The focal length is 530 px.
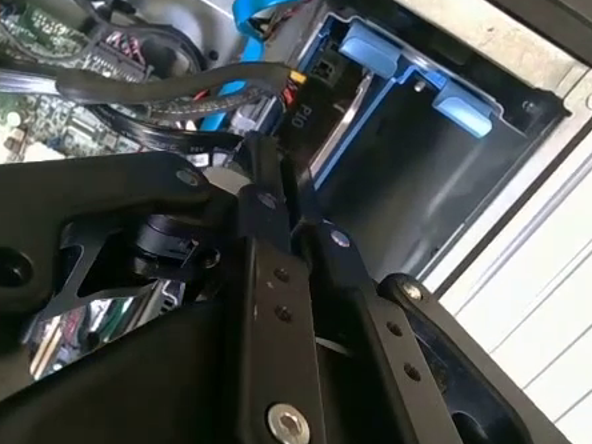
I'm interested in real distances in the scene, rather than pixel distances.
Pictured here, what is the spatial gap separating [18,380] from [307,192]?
91 millimetres

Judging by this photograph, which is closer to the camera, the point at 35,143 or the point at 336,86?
the point at 336,86

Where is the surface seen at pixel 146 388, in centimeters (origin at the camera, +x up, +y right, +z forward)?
(-2.2, -2.0, 7.0)

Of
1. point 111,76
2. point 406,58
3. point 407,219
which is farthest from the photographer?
point 111,76

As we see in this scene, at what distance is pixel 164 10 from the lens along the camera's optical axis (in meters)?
0.280

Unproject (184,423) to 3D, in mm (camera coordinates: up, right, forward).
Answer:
(-26, -15, 69)

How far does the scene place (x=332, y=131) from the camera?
16.3cm

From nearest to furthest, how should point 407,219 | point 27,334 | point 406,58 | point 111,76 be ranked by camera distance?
point 27,334
point 406,58
point 407,219
point 111,76

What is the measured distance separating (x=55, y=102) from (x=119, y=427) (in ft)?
0.911

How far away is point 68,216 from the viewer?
0.083m

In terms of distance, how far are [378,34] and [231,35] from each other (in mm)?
160

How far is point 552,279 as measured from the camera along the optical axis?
1.149ft

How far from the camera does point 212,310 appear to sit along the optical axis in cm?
9.1

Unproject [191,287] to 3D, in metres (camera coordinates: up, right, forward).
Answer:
(-0.013, -0.022, 0.109)

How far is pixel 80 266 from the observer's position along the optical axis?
9.3 centimetres

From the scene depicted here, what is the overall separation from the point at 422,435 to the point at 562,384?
0.363m

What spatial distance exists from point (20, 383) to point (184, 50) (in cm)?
24.6

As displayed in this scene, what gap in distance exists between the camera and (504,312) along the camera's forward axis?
1.194 feet

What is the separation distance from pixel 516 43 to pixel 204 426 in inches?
4.53

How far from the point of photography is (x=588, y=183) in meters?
0.321

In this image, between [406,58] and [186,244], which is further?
[406,58]

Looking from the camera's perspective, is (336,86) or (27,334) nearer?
(27,334)

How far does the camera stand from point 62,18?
281 millimetres
